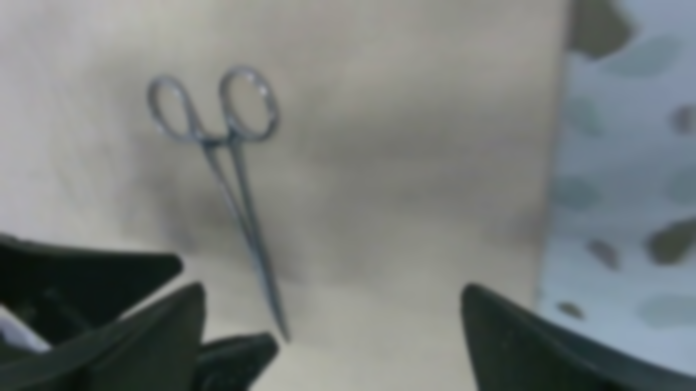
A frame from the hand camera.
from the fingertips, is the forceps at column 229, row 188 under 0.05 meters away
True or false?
false
